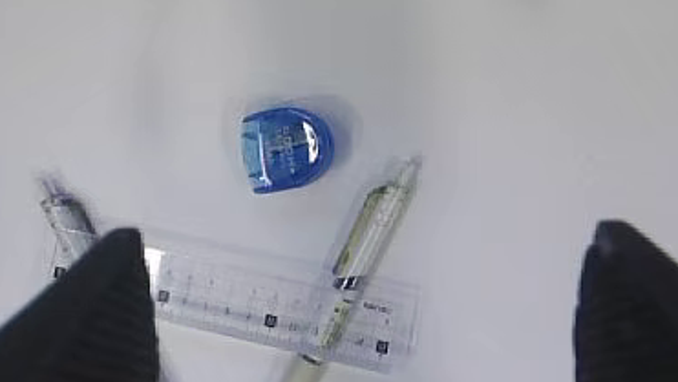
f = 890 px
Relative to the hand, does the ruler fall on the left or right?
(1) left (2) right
(1) left
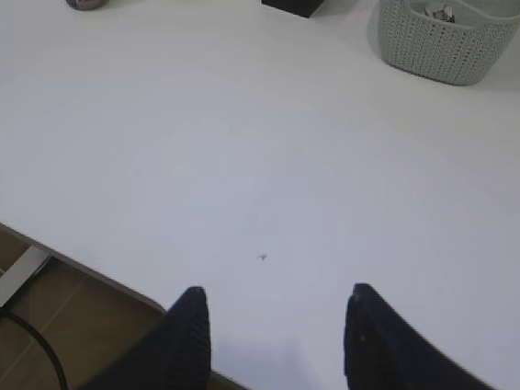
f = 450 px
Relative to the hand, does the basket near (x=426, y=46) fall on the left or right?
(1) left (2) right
(2) right
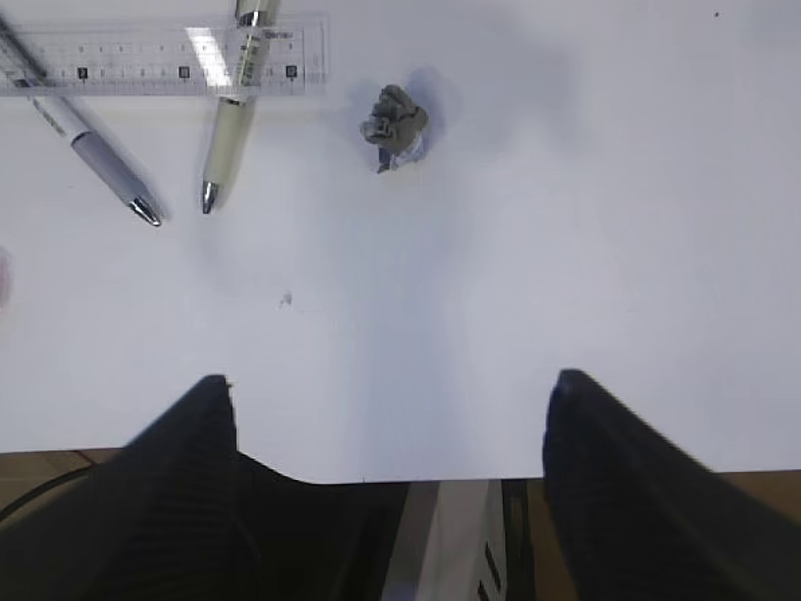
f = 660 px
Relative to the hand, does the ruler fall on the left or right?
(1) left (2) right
(1) left
